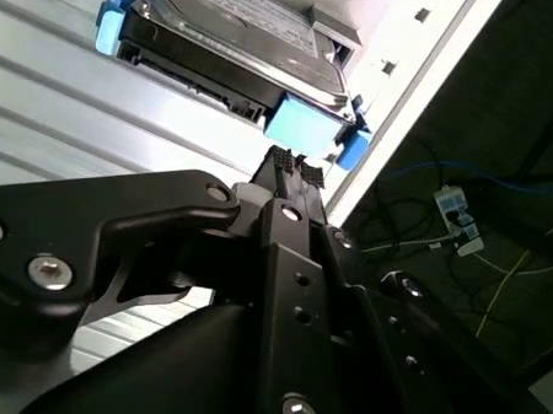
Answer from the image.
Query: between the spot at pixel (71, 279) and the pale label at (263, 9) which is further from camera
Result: The pale label at (263, 9)
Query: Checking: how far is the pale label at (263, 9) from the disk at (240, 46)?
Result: 80 mm
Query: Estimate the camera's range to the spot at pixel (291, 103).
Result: 193 mm
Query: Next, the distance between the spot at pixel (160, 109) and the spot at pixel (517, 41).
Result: 1031 mm
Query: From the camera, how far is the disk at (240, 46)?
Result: 194 mm
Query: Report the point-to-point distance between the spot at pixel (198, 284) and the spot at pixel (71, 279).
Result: 43 mm
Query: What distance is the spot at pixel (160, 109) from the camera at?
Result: 362 mm
